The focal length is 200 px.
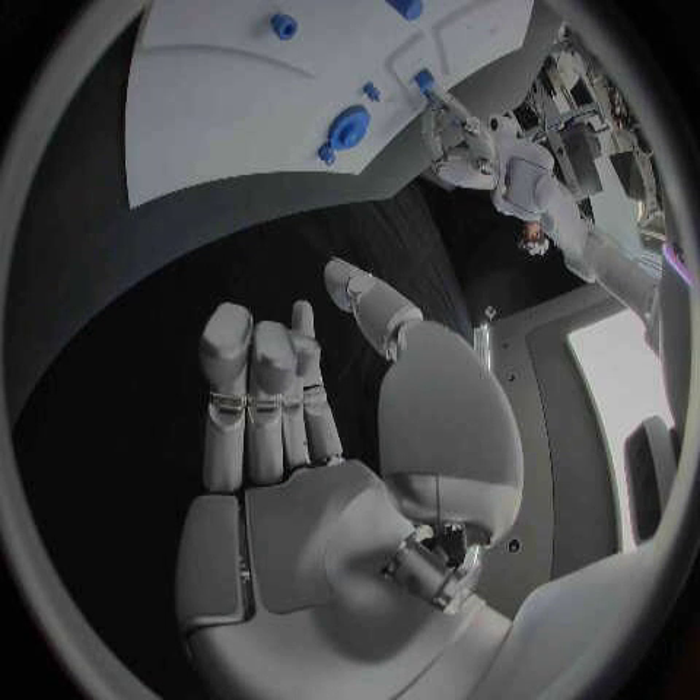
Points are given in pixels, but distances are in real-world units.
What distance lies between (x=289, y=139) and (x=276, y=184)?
0.251 ft

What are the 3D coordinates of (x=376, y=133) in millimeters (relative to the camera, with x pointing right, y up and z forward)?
(54, 287, 247)

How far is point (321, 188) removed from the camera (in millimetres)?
337

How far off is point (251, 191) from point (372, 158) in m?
0.26

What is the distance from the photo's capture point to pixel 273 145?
160 millimetres

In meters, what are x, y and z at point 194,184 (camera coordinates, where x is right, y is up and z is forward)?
(-0.144, 0.128, 0.130)

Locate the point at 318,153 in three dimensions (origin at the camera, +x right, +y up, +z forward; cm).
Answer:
(-3.6, 21.6, 21.8)

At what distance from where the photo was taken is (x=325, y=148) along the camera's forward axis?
8.16 inches

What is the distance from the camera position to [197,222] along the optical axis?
178 millimetres

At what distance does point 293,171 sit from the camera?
0.760 ft

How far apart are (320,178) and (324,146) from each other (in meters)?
0.10

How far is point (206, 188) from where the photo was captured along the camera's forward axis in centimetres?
14.9

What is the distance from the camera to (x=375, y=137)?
0.845ft

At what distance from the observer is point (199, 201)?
15.5 cm

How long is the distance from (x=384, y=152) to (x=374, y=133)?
0.351 feet

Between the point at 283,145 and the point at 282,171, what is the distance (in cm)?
4.8

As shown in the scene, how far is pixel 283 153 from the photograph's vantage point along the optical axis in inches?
7.17
